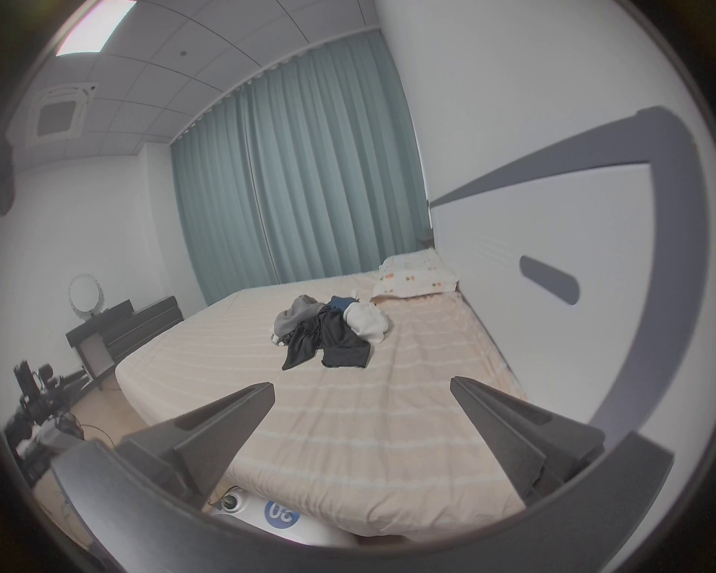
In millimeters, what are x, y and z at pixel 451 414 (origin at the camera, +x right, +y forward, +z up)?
(192, 326, -259)

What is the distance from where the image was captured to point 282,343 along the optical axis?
73.0 centimetres

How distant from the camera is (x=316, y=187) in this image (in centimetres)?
172.7

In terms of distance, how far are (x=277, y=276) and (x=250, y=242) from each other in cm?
53.5

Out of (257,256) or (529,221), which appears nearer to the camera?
(529,221)

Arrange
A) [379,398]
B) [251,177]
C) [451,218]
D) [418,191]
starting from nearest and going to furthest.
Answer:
1. [379,398]
2. [451,218]
3. [418,191]
4. [251,177]

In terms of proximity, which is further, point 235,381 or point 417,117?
point 417,117

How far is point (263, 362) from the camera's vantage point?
0.64 meters

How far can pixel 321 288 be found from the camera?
54.89 inches

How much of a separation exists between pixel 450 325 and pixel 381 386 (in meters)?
0.34

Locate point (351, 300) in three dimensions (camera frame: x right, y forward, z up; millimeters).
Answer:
(-21, 752, -53)

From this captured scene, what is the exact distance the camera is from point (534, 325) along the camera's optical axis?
265 mm

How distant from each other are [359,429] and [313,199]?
188.2cm

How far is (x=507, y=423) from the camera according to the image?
4.7 centimetres

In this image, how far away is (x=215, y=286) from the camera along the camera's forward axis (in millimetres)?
2477

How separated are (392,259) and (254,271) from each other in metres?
1.73

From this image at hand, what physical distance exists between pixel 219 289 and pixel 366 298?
8.312 ft

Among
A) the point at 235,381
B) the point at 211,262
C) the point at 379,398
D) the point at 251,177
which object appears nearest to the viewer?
the point at 379,398

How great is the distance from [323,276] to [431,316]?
147.9 cm

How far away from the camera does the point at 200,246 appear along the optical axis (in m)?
2.30

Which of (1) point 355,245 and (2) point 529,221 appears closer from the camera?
(2) point 529,221

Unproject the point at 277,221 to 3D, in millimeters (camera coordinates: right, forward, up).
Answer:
(-851, 1927, 706)

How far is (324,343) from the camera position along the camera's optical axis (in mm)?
654
